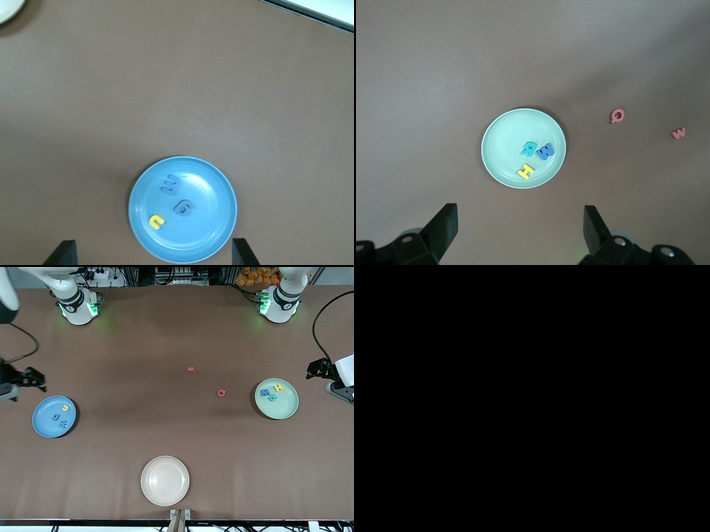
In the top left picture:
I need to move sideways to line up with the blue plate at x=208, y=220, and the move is 8.2cm right.
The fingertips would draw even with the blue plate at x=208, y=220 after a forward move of 31.9cm.
